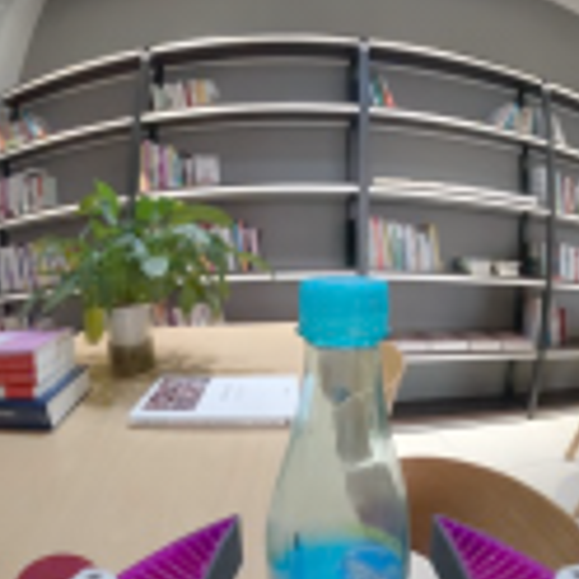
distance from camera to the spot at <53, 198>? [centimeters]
203

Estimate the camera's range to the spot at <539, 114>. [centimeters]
195

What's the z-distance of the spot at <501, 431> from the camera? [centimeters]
193

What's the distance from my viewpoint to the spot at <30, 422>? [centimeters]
49

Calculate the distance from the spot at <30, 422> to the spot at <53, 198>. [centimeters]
197

